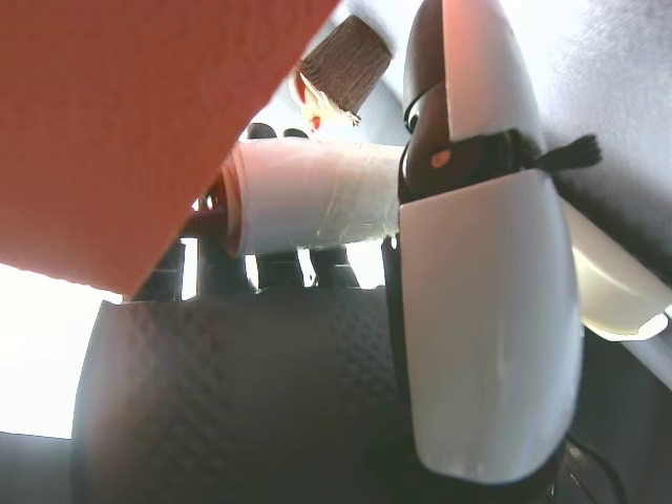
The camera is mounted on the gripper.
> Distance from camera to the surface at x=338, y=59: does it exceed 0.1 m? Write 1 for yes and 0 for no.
1
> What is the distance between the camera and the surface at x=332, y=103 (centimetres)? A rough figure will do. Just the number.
26
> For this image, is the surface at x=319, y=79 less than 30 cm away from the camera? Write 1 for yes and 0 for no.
1
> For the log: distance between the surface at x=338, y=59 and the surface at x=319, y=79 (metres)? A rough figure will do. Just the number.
0.02
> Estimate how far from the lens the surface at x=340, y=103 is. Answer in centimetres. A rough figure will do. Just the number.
26
